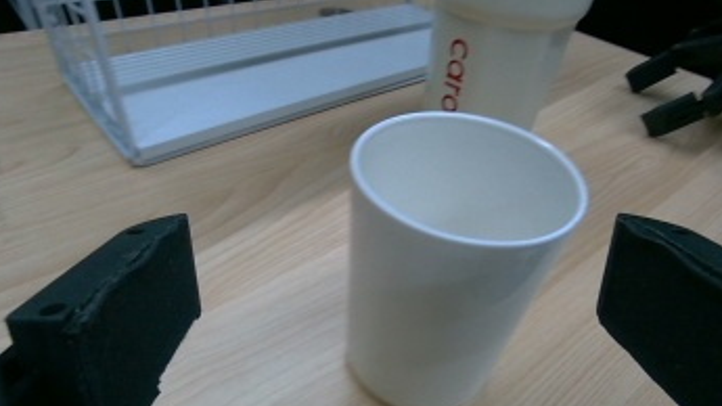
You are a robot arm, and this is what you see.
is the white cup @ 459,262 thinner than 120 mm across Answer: yep
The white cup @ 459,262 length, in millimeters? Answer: 113 mm
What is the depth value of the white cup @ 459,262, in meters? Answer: 0.124 m
